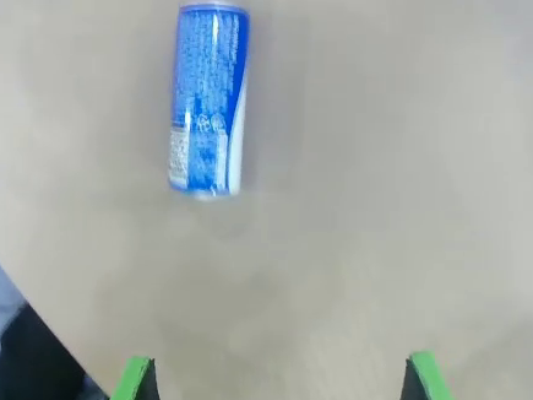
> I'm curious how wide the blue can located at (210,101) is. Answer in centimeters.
5.2cm
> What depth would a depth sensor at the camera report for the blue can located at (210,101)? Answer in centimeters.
29.0cm
